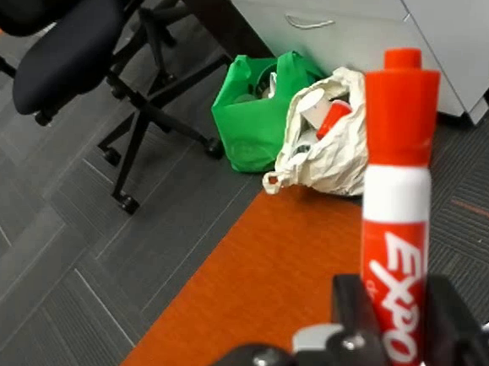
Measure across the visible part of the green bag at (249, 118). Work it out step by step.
True size ≈ 33.7 cm
Endpoints: (228, 157), (288, 52)
Apparent size = √((288 - 228)² + (157 - 52)²) = 121 px
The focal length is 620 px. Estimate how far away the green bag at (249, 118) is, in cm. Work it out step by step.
Distance = focal length × true size / apparent size = 620 × 33.7 / 121 = 172.7 cm
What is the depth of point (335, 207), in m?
1.531
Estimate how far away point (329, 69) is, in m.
1.609
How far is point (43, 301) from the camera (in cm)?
208.4
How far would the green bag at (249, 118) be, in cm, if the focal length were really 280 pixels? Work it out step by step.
Distance = focal length × true size / apparent size = 280 × 33.7 / 121 = 78.0 cm
